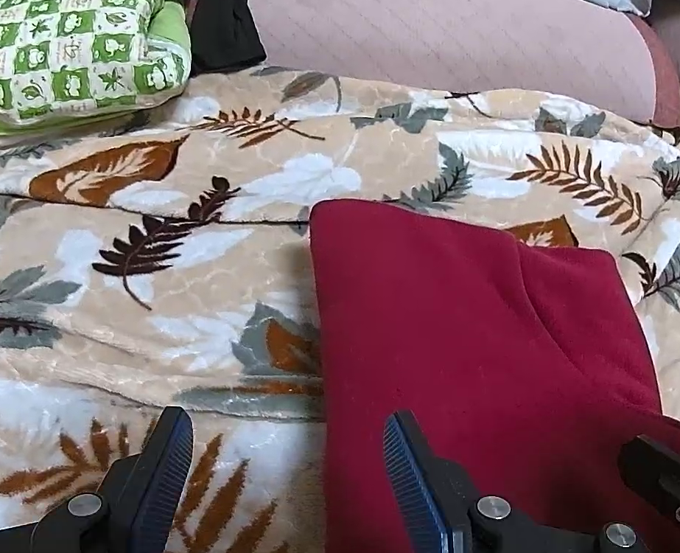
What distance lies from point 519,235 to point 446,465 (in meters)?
0.320

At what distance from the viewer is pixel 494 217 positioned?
0.388 meters

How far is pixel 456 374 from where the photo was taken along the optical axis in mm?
197

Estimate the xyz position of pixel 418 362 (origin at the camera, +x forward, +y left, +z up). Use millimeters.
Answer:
(201, -36, -38)

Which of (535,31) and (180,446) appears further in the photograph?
(535,31)

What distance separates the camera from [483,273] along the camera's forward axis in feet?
0.815

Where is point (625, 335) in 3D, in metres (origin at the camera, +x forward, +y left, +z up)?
(0.215, -0.160, -0.028)

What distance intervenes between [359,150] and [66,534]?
0.420m

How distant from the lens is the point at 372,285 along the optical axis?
0.762ft

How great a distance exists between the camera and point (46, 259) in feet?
1.017

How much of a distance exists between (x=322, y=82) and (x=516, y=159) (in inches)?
9.85

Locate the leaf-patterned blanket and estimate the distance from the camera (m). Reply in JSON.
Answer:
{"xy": [12, 288], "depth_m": 0.284}

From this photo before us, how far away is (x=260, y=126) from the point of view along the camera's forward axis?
1.477ft

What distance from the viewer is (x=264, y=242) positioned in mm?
343

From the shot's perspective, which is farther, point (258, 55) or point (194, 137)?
point (258, 55)

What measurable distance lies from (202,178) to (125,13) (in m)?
0.228

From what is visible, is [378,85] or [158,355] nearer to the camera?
[158,355]

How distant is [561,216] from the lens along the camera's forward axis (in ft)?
1.324
